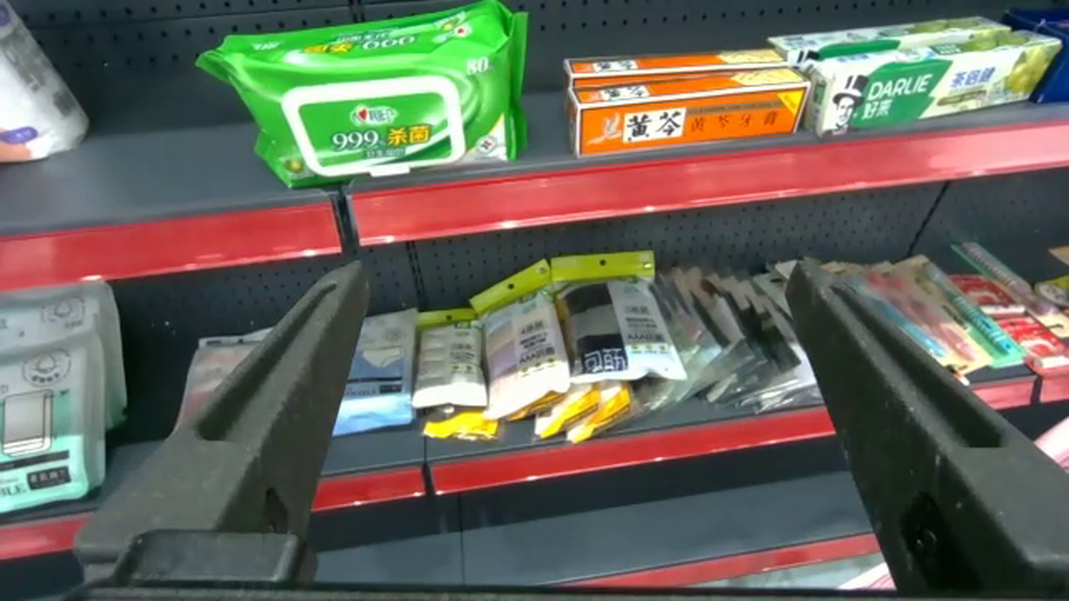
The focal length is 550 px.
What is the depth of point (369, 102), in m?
0.366
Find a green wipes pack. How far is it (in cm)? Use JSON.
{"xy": [385, 97], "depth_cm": 36.5}
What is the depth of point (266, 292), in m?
0.828
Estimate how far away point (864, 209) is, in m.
0.886
